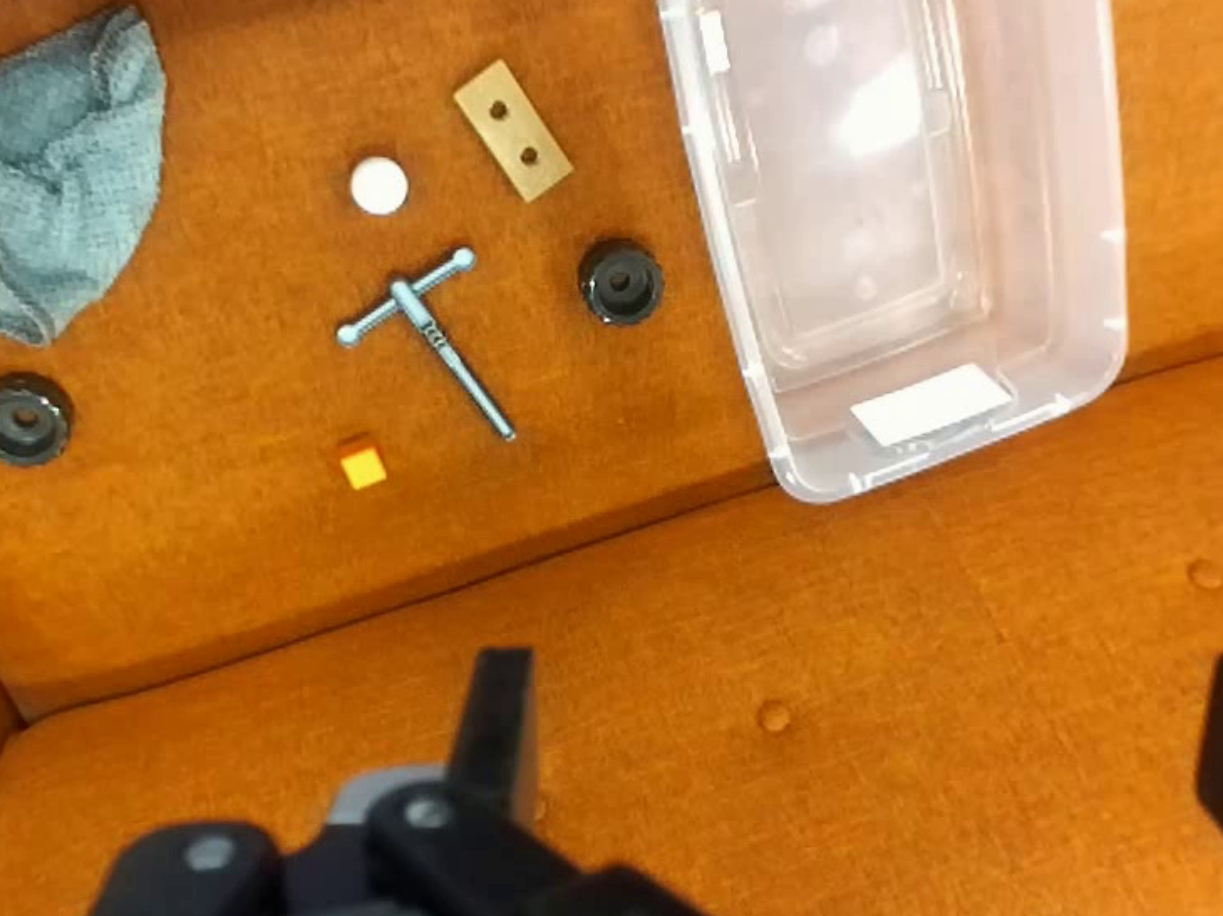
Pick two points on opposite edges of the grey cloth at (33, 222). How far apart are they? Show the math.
Actual span ≈ 19.9 cm
Edges: (11, 336), (72, 27)
Span in the image = √((72 - 11)² + (336 - 27)²) = 315 px
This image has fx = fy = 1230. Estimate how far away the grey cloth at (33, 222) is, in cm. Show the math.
Depth = focal length × actual span / span in the image = 1230 × 19.9 / 315 = 77.7 cm
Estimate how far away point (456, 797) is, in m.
0.118
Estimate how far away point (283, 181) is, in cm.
80.9
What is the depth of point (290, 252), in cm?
83.1
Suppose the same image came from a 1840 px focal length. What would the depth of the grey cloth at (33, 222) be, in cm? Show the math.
Depth = focal length × actual span / span in the image = 1840 × 19.9 / 315 = 116.2 cm
